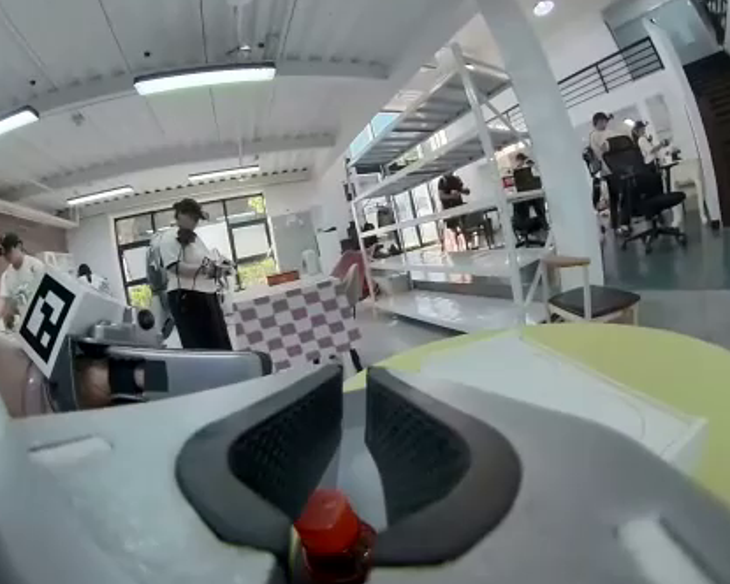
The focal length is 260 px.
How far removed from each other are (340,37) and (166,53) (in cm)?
161.3

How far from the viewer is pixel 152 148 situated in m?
2.83

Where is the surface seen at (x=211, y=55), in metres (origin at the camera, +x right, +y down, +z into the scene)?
(-1.398, -2.046, 1.579)

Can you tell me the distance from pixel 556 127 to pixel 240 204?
519.3 cm

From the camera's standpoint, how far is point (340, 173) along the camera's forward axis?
511.5 centimetres

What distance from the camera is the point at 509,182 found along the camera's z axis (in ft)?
4.88

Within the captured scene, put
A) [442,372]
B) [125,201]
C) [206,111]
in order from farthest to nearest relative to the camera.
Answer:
[125,201] > [206,111] > [442,372]

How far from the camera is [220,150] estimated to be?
3.42m

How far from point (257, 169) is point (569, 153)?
4375 mm

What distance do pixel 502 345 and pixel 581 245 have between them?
5.289ft

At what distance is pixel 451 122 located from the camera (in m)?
2.07

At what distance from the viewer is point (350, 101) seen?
3.04 metres

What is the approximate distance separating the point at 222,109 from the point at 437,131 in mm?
2562

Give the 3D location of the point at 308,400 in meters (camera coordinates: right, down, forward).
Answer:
(-0.021, 0.041, 0.098)

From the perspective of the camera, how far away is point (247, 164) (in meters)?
4.13

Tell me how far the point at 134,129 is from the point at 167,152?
0.88 m

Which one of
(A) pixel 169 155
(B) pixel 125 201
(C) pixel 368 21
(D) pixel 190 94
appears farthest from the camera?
(B) pixel 125 201

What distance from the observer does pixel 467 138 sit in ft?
4.50

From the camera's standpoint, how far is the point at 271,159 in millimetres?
4269

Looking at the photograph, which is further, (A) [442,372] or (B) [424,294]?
(B) [424,294]

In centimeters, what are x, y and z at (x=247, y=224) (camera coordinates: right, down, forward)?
(-236.7, -129.5, 492.1)

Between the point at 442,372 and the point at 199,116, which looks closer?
the point at 442,372

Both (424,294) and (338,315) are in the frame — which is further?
(424,294)
